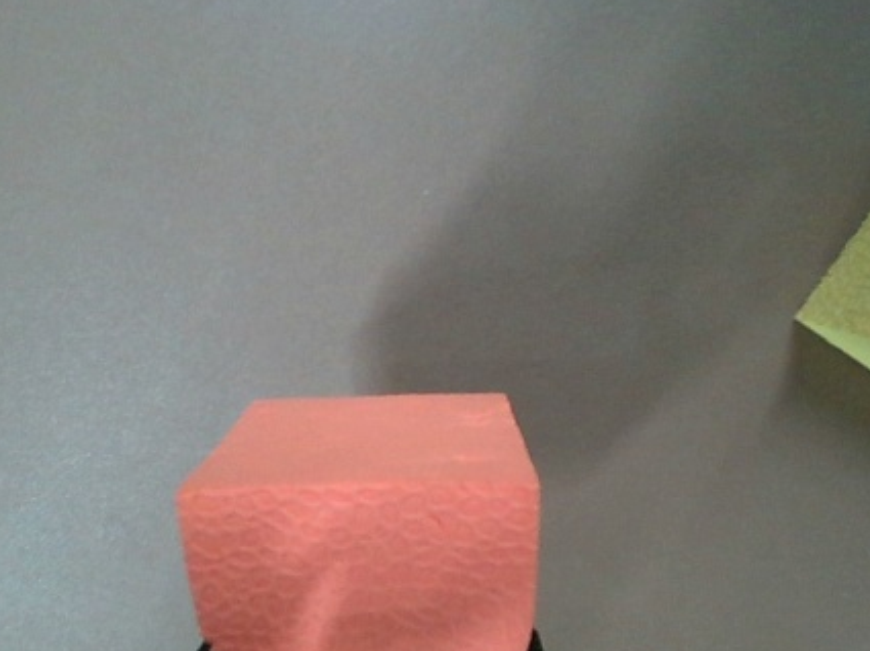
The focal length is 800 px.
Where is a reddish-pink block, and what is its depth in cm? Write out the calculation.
Pixel: (361, 531)
Edges: (195, 599), (533, 599)
Apparent span = 533 - 195 = 338 px
Actual span ≈ 5.6 cm
Distance from the camera = focal length * actual span / apparent span = 800 * 5.6 / 338 = 13.3 cm
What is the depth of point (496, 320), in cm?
23.0
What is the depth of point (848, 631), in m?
0.25
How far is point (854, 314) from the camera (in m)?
0.20
